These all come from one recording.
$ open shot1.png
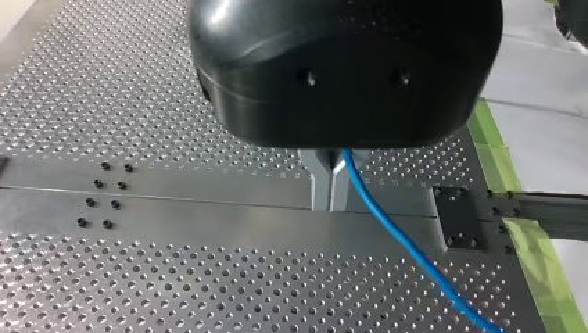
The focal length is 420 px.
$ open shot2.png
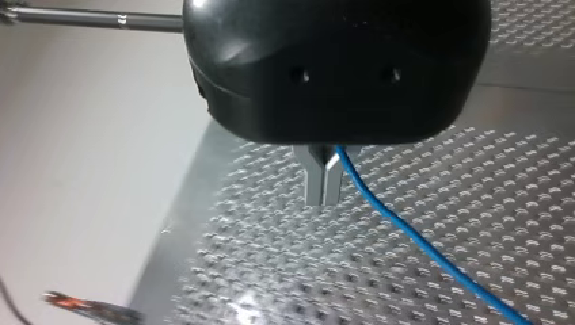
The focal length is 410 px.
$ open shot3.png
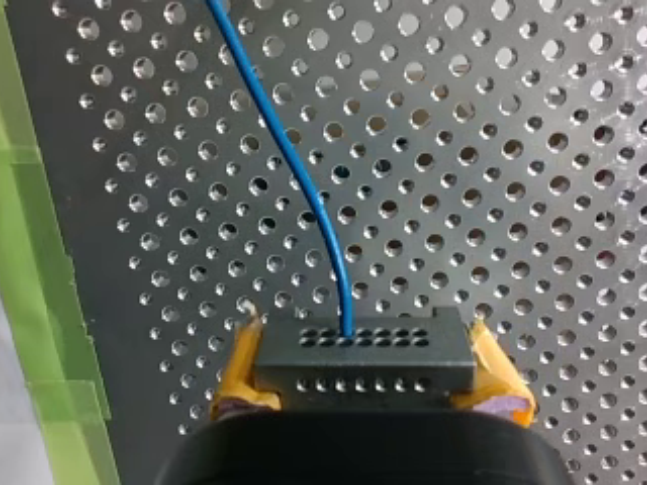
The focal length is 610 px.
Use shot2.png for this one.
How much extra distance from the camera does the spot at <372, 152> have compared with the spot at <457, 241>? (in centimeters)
approx. 6.7 centimeters
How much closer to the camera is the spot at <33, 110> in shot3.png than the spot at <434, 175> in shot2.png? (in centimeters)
13.3 centimeters
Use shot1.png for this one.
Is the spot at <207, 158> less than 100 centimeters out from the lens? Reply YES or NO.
YES
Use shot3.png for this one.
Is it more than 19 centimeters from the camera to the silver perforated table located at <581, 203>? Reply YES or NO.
YES
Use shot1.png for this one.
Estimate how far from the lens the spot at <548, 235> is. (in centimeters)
approx. 56.2 centimeters
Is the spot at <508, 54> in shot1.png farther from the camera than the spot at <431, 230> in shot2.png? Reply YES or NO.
YES
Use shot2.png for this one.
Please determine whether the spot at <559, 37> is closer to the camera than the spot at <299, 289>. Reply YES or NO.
NO
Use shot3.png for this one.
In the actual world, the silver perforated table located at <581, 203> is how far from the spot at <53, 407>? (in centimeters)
approx. 30.2 centimeters
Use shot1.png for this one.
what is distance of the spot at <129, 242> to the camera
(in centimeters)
approx. 49.8 centimeters
